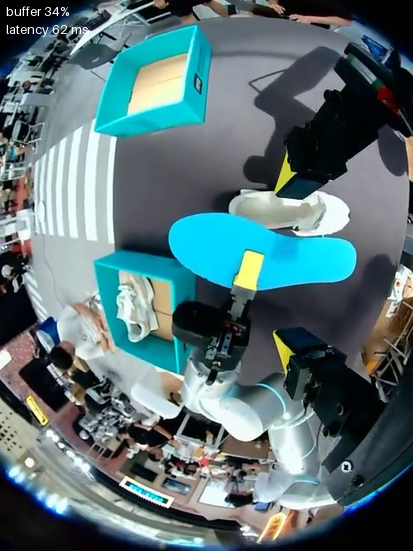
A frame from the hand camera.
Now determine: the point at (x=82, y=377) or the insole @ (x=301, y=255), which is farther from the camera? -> That's the point at (x=82, y=377).
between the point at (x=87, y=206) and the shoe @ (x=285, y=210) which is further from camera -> I'd go with the point at (x=87, y=206).
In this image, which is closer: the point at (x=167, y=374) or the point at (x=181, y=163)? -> That would be the point at (x=181, y=163).
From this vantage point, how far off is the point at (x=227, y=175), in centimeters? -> I'd say 42.7cm.
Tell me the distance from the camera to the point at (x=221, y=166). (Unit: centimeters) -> Looks like 42.4cm.
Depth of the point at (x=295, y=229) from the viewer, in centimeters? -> It's about 39.7cm away.
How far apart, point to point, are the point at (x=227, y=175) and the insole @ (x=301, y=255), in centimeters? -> 32.5cm or so.
